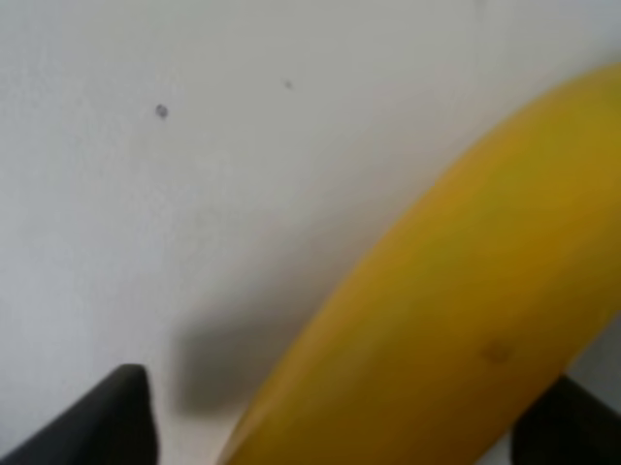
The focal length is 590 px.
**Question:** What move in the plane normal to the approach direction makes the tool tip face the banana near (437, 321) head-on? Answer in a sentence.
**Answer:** Aiming the tool tip at the banana near (437, 321) without moving forward requires 1.8 centimeters to the right and 2.1 centimeters up.

